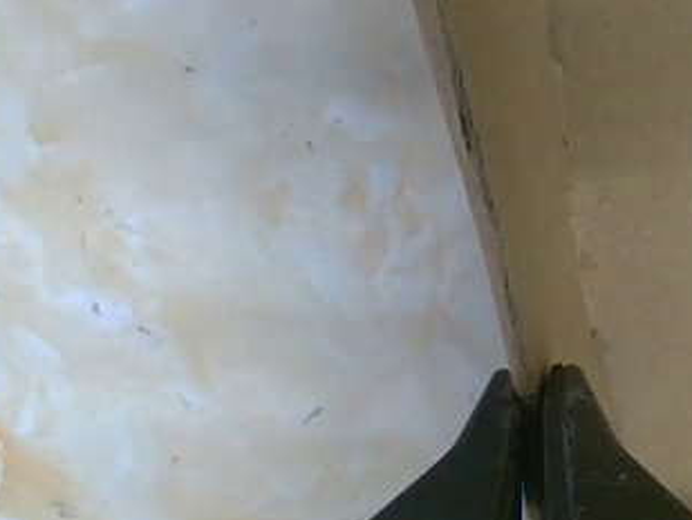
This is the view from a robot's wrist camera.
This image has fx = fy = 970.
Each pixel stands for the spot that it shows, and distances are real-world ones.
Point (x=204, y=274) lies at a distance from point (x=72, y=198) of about 3.4 centimetres.
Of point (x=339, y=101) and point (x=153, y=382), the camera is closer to point (x=339, y=101).
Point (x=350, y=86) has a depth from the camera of 19.8 centimetres.
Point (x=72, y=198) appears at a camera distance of 23.2 centimetres.
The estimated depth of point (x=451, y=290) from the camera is 20.9 centimetres.
